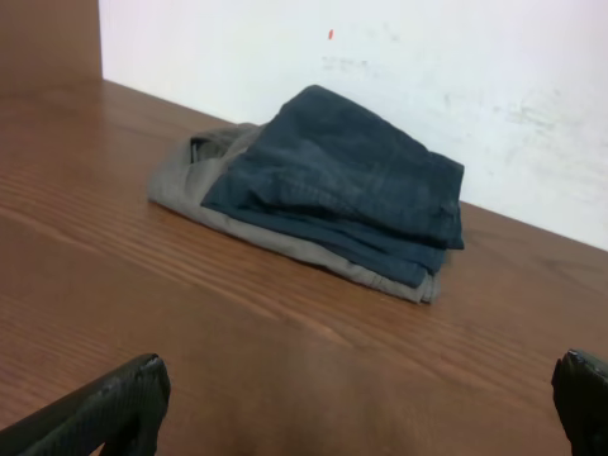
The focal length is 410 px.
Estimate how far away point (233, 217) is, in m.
0.38
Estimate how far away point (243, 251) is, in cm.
38.7
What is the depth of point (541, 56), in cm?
49.7
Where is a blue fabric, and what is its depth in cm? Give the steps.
Pixel: (336, 181)
Opposite edges: (254, 143), (460, 223)
Size in the image = √((460 - 254)² + (223 - 143)²) = 221 px
True size ≈ 22.8 cm
Distance = focal length × true size / size in the image = 410 × 22.8 / 221 = 42.3 cm
